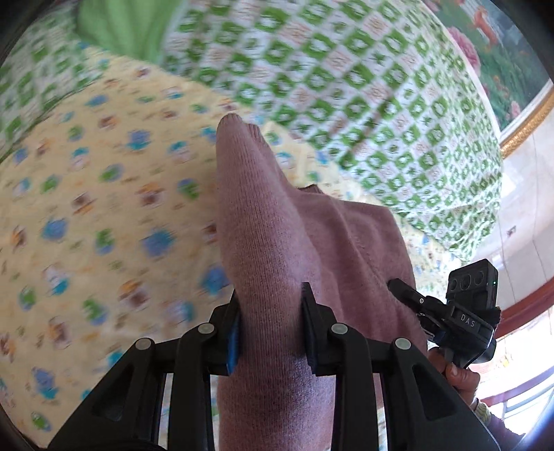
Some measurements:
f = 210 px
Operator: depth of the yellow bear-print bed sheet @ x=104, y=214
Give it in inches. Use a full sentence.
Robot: The distance from the camera to the yellow bear-print bed sheet @ x=104, y=214 comes out to 7.2in.
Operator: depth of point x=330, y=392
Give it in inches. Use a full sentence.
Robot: The z-distance from the camera to point x=330, y=392 is 3.9in.
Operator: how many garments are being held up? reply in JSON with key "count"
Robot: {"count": 1}
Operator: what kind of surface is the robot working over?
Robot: It's working over what looks like a bed with a cream sheet covered in small colourful prints.
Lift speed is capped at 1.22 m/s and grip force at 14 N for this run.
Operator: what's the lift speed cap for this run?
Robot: The lift speed cap is 1.22 m/s.
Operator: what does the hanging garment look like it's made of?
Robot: It looks like a soft, fine knit fabric.
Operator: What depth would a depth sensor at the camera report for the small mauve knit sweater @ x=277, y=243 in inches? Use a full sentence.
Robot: In camera coordinates, the small mauve knit sweater @ x=277, y=243 has a depth of 4.3in.
